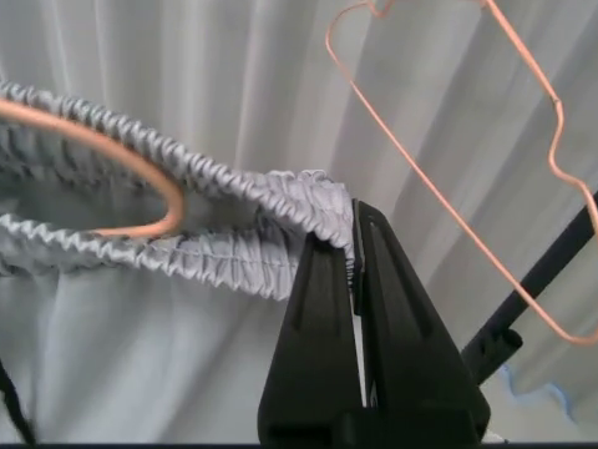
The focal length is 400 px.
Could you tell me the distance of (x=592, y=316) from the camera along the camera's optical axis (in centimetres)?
99.9

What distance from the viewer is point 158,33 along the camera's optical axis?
1052mm

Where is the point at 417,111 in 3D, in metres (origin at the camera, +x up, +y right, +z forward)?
(0.251, 0.266, 0.894)

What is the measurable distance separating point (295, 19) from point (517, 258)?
80.5 cm

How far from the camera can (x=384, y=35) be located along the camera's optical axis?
84.3cm

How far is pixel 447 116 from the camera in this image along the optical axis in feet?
2.843

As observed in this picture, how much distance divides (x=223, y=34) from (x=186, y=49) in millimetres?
130

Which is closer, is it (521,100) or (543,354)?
(521,100)

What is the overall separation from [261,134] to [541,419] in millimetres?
1194

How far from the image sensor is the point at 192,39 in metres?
1.016

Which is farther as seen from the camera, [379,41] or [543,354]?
[543,354]

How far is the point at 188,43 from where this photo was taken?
102.8cm

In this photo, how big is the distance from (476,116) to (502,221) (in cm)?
29.0

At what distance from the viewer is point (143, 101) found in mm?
1182

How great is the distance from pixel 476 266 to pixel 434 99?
1.619 ft

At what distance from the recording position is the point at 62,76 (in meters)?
1.231

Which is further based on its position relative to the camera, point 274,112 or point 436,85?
point 274,112

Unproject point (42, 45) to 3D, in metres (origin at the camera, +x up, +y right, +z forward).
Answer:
(0.524, -0.750, 1.202)

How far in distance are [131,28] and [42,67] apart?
1.327 ft

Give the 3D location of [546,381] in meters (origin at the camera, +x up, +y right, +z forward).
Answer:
(-0.483, 0.763, 1.211)

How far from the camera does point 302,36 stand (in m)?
0.914
